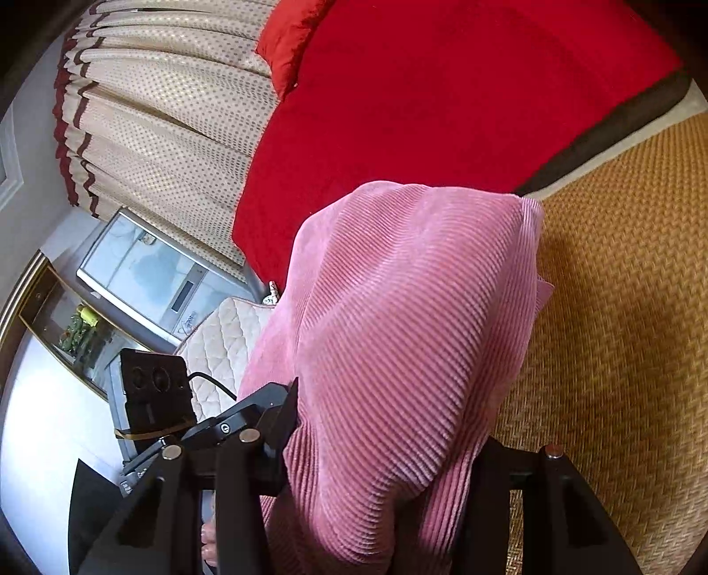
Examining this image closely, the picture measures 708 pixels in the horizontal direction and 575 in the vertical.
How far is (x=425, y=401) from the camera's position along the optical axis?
6.9 centimetres

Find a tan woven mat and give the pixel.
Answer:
[620,310]

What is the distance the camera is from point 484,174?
0.35 metres

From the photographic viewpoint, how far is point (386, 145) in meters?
0.43

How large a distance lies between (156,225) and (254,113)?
3.129 feet

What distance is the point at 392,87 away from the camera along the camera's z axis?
0.36 m

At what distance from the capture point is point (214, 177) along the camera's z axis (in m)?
0.97

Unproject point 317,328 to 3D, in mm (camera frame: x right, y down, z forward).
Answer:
(-14, 7, 95)

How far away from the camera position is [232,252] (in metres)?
1.33

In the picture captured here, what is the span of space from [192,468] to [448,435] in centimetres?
8.4

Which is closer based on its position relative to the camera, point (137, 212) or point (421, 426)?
point (421, 426)

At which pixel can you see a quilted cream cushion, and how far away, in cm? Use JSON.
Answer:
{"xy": [226, 336], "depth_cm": 90.2}

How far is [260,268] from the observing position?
96.3cm

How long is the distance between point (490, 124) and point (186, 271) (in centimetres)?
149.9

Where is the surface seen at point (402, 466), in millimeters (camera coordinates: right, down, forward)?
(12, 44, 66)

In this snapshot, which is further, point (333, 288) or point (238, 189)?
point (238, 189)

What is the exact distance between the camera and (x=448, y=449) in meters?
0.07

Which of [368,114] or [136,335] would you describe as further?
[136,335]

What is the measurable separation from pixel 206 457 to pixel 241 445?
1.6 cm

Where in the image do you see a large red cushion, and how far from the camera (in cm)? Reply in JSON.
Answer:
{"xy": [443, 89], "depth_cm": 31.1}
